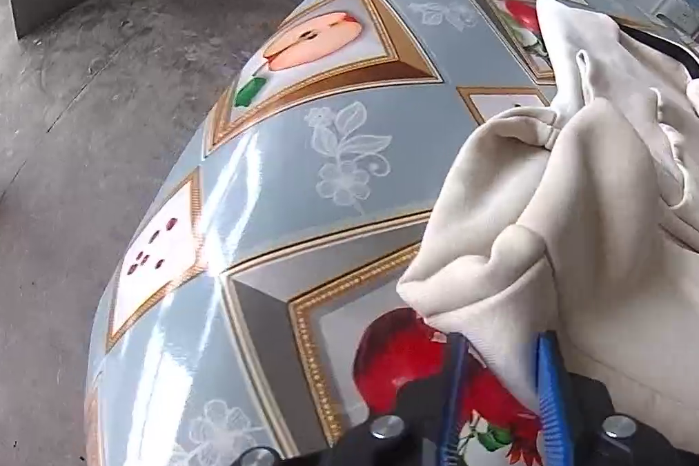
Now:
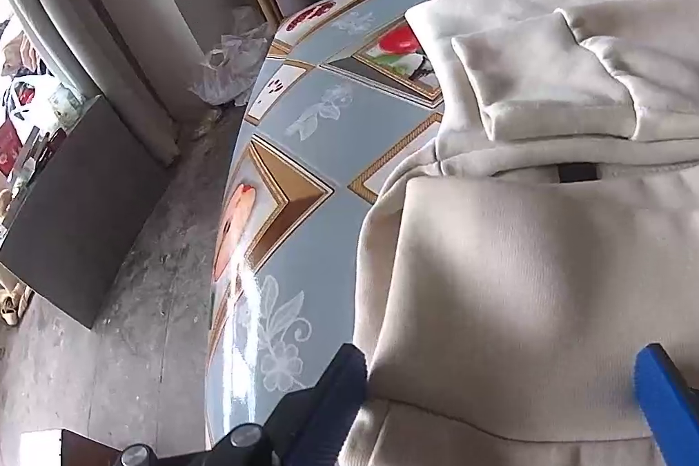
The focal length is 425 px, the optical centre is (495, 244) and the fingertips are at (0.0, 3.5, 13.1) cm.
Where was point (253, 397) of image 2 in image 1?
[298, 193]
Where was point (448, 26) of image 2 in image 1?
[573, 36]
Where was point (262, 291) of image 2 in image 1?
[346, 110]
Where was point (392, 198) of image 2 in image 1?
[514, 125]
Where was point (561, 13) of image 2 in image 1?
[656, 93]
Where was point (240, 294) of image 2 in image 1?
[316, 97]
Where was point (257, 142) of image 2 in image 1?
out of view
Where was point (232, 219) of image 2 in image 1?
[320, 33]
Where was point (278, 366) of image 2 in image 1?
[341, 180]
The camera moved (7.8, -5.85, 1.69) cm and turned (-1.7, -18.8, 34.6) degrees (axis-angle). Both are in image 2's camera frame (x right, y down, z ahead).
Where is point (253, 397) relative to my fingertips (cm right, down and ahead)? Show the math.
In image 1: (298, 193)
Lens distortion: too large to triangulate
Depth ≈ 15.3 cm
Right of the camera ≈ -10.4 cm
Down from the camera ≈ 6.6 cm
Offset = (right, down, depth) − fingertips = (-10.4, 6.6, 15.3) − (0.0, 3.5, 13.1) = (-10.4, 3.1, 2.2) cm
Between the fingers? no
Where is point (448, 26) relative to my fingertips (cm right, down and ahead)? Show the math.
In image 1: (573, 36)
Lens distortion: noticeable, but triangulation still works here
Corrected for the turn = (573, 36) rotated by (1.7, 18.8, -34.6) degrees = (569, -45)
Shift in x = 569 − 448 = 121 px
Pixels from centre = 569 − 495 = 74 px
Depth = (focal length × move right − pixels from centre × move ahead) / shift = (425 × 7.8 − 74 × 1.69) / 121 = (3315 − 125.06) / 121 = 3189.94 / 121 = 26.4 cm
Right of the camera ≈ -3.2 cm
Down from the camera ≈ -15.0 cm
Offset = (right, down, depth) − fingertips = (-3.2, -15.0, 26.4) − (0.0, 3.5, 13.1) = (-3.2, -18.5, 13.3) cm
Between the fingers? no
